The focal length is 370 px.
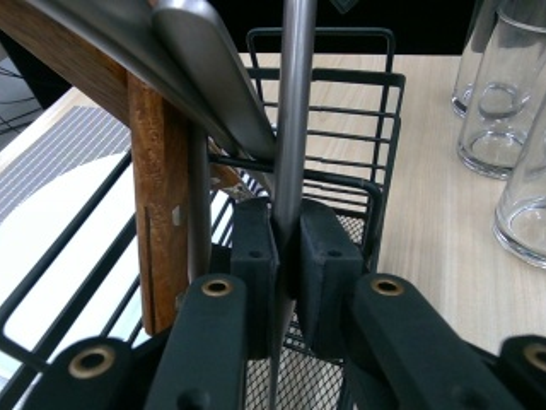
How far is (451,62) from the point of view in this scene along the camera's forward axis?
398 mm

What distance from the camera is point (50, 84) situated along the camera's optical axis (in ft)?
4.51

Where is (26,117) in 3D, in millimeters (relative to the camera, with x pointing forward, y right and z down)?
(1717, -1201, -428)

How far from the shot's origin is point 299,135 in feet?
0.27

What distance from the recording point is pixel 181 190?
103mm

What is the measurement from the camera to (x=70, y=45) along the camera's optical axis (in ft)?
0.26

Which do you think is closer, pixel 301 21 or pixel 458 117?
pixel 301 21

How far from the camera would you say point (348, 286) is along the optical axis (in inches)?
2.96

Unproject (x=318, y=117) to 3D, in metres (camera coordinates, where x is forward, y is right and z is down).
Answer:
(0.365, 0.043, -0.086)

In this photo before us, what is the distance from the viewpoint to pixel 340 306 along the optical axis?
7.7cm

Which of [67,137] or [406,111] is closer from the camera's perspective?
[406,111]

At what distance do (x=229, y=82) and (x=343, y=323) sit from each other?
0.05 m

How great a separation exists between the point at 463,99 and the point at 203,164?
1.003 feet

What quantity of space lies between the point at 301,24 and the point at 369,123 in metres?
0.29

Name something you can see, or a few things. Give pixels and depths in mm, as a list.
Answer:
- flat steel blade [219, 77]: 62 mm
- slim metal utensil handle [292, 128]: 82 mm
- wooden-handled utensil [157, 205]: 97 mm

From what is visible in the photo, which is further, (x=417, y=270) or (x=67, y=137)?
(x=67, y=137)

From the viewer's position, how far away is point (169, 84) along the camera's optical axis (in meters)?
0.06

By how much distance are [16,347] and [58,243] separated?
0.03m
